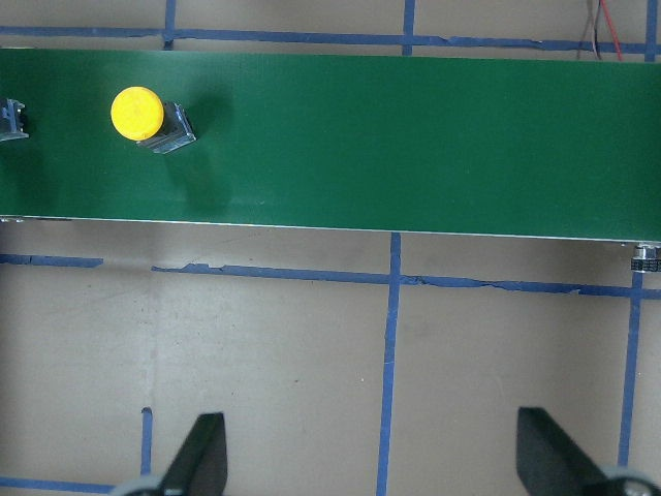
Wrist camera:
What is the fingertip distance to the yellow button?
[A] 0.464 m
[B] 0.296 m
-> B
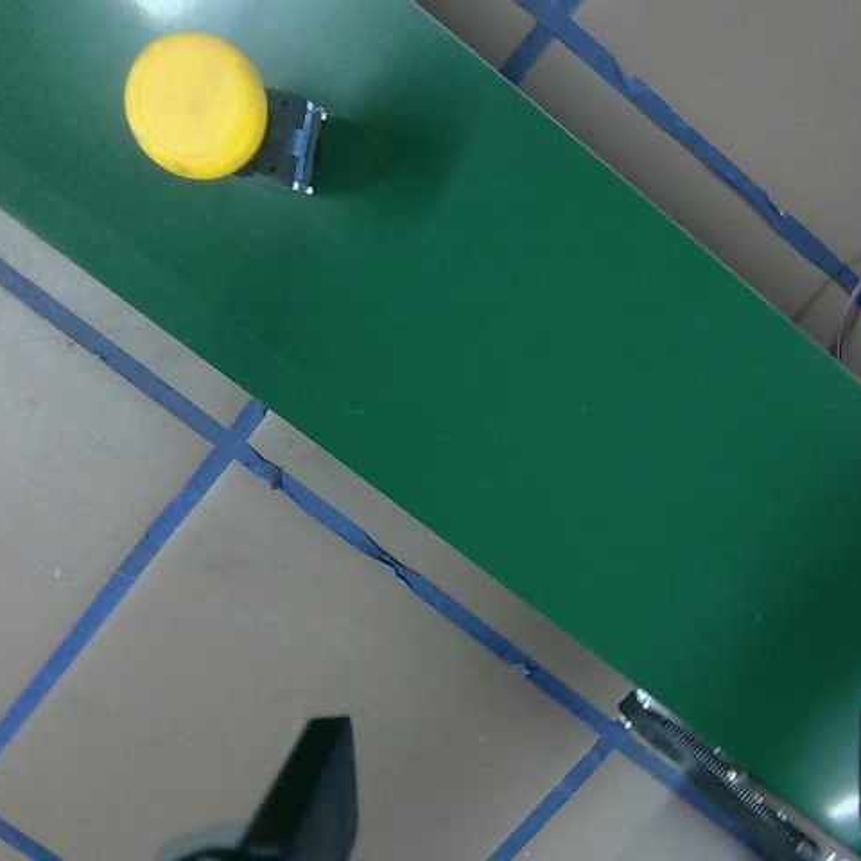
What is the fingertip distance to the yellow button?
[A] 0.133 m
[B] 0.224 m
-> B
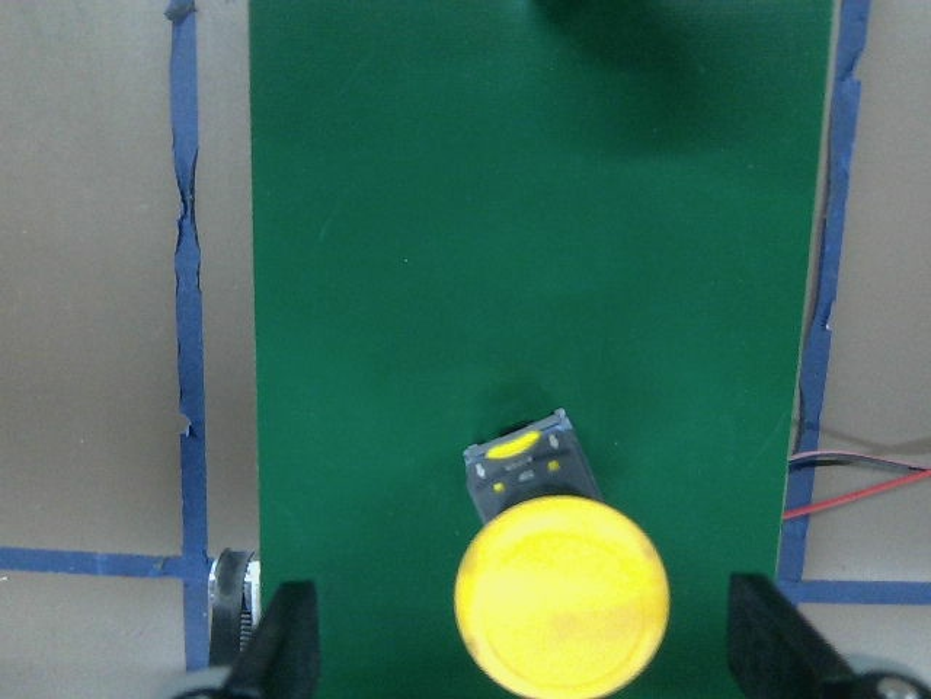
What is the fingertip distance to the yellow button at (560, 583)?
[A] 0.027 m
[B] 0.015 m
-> A
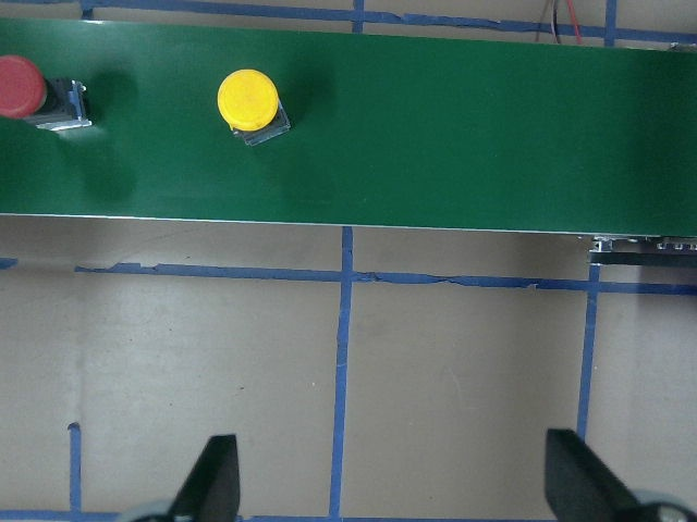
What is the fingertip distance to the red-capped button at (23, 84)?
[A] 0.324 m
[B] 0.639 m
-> A
